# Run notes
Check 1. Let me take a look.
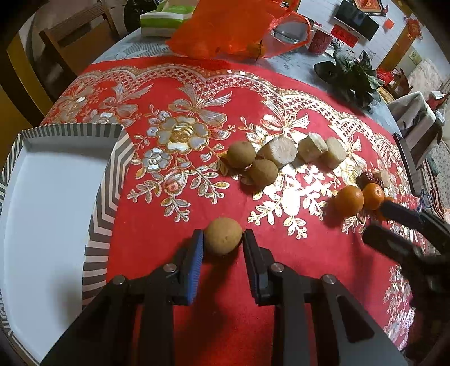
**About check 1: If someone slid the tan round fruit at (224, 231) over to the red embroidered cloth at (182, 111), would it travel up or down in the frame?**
up

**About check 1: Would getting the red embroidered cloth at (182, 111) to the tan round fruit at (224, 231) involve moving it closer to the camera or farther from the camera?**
closer

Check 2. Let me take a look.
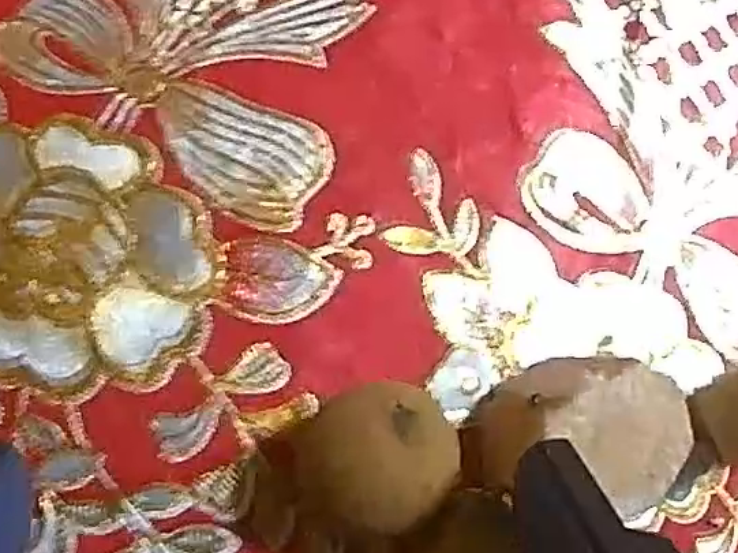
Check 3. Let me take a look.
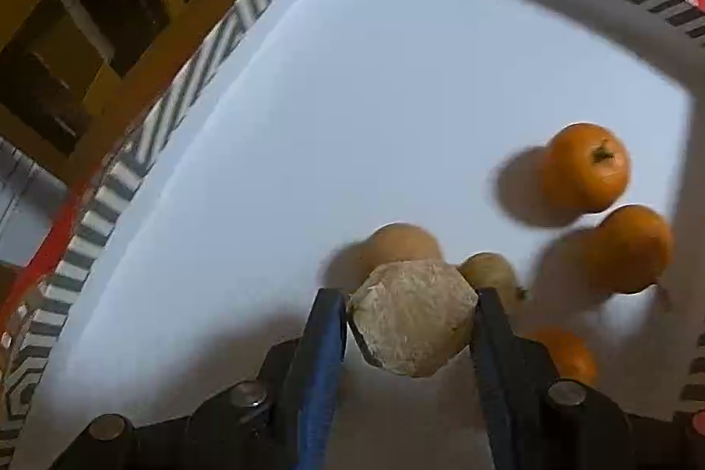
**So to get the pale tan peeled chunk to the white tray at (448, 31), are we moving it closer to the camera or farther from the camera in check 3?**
farther

